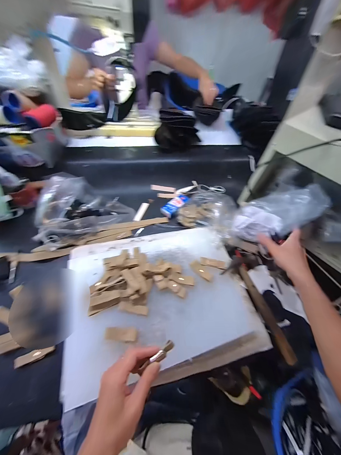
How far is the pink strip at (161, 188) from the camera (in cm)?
63.2
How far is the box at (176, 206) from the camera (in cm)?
56.9
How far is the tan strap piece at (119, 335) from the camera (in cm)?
30.8
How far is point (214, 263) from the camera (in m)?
0.406
